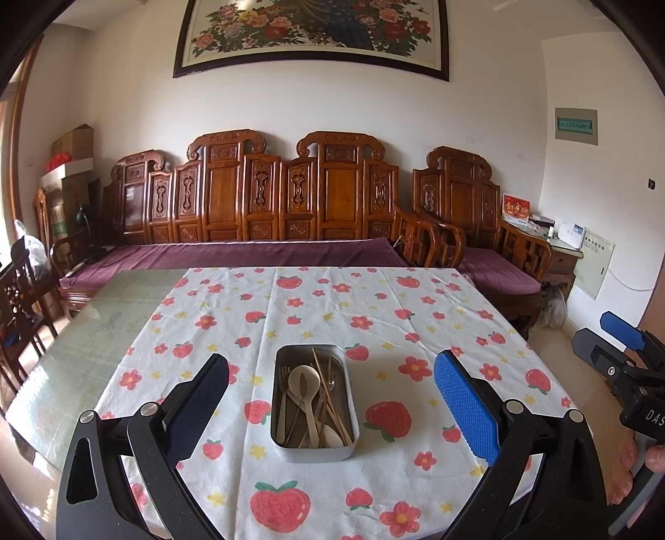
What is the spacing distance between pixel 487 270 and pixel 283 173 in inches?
49.03

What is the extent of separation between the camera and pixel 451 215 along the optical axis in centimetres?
149.7

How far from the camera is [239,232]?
143.6 centimetres

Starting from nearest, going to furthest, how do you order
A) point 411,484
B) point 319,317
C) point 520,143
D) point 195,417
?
point 195,417 < point 411,484 < point 319,317 < point 520,143

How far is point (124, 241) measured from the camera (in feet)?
4.440

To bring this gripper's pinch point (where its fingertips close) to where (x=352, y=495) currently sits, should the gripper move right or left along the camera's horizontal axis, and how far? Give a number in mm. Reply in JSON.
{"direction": "right", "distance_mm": 28}

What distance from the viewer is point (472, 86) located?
3.876 feet

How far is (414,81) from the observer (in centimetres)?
119.2

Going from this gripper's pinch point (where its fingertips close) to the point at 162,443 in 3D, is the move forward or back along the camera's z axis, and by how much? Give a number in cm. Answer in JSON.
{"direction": "back", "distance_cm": 7.6}

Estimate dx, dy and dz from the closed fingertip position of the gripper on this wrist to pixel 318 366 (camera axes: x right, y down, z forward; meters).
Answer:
(-0.024, 0.113, 0.304)

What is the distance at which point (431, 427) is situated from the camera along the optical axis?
35.7 centimetres

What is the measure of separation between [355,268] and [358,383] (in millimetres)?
495

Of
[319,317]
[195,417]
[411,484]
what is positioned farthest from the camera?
[319,317]

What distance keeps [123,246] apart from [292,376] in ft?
5.637

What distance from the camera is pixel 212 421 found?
1.130 ft

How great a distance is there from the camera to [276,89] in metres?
1.187

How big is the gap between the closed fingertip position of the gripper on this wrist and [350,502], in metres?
0.286

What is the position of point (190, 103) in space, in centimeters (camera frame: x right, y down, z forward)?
(-90.8, -114.8, 114.9)

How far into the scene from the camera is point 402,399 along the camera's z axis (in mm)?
414

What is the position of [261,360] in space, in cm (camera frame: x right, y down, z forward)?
(-14.2, 15.8, 48.5)

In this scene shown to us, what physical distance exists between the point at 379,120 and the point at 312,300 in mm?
1260

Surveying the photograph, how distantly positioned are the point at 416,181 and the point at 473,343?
1198 millimetres

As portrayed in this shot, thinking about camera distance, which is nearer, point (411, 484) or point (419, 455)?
point (411, 484)

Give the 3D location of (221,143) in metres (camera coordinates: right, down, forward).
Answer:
(-0.664, -0.840, 1.270)

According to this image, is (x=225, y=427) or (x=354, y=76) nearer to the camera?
(x=225, y=427)

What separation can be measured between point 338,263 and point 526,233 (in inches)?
48.94

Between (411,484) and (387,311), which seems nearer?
(411,484)
